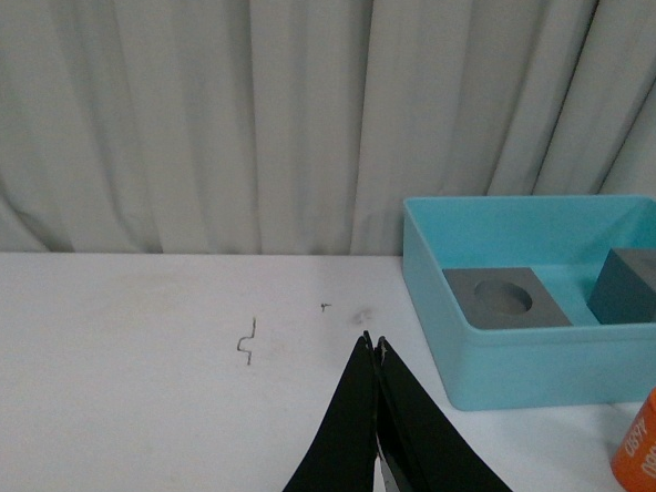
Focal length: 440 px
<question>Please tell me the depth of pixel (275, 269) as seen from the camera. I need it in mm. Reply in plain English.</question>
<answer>Pixel (275, 269) has a depth from the camera of 575 millimeters.</answer>
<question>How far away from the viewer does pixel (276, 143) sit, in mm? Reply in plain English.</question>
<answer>Pixel (276, 143) lies at roughly 497 millimeters from the camera.</answer>
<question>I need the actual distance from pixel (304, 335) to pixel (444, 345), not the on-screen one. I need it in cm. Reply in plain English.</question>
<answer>A string stretched from pixel (304, 335) to pixel (444, 345) would measure 15.1 centimeters.</answer>
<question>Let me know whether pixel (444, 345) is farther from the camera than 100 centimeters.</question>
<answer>No</answer>
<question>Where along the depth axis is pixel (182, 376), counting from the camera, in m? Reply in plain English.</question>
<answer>Pixel (182, 376) lies at roughly 0.425 meters from the camera.</answer>
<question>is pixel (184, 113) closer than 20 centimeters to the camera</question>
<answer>No</answer>
